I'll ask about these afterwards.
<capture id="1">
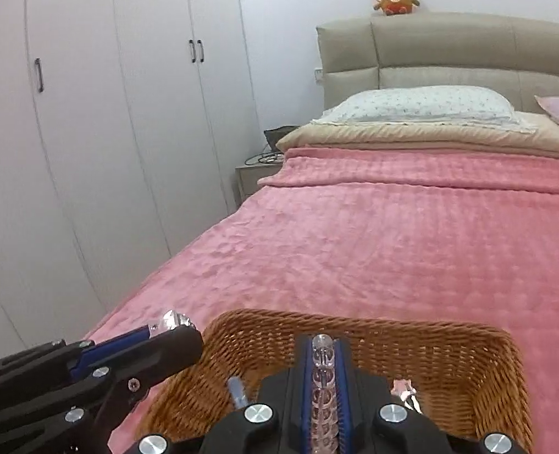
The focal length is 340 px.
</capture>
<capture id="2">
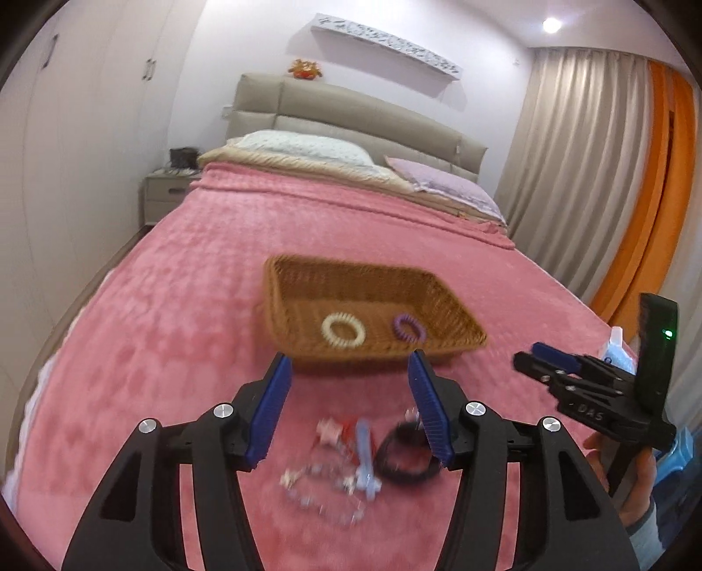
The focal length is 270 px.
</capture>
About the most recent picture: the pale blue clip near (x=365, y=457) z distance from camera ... 21 cm
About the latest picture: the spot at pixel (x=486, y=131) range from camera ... 187 cm
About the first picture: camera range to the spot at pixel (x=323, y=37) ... 152 cm
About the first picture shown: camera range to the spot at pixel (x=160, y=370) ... 12 cm
